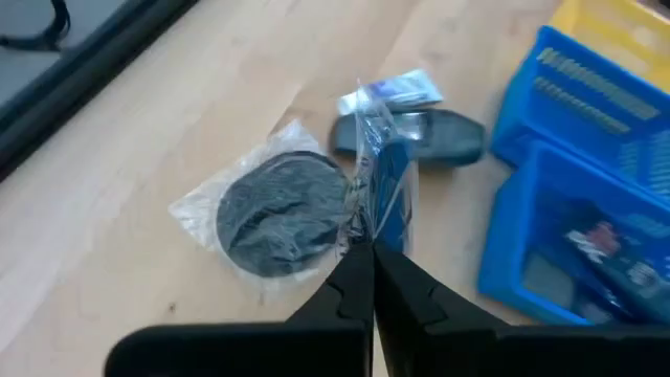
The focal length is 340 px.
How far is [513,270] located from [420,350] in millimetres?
161

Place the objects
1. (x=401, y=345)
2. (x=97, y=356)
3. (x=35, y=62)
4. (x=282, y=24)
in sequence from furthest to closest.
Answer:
(x=282, y=24) → (x=35, y=62) → (x=97, y=356) → (x=401, y=345)

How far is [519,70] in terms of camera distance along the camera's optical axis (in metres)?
0.304

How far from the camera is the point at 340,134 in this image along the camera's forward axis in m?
0.250

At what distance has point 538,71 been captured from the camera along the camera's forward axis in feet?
1.034

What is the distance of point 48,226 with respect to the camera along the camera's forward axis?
0.652 ft

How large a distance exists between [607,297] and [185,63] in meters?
0.350

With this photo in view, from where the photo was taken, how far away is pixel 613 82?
0.300 m

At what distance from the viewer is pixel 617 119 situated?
12.77 inches

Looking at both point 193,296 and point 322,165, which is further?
point 322,165

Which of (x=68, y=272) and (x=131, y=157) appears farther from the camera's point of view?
(x=131, y=157)

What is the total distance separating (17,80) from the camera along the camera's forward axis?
21.2cm

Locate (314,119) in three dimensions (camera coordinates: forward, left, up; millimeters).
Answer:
(267, 18, 56)

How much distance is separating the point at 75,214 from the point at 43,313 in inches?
2.24

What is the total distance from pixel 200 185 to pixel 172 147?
0.115 feet

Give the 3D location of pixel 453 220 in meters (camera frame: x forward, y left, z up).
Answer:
(0.263, -0.090, -0.022)

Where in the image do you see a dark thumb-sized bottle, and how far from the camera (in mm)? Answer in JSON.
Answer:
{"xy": [419, 136], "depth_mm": 238}

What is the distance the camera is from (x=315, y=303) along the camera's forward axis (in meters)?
0.067
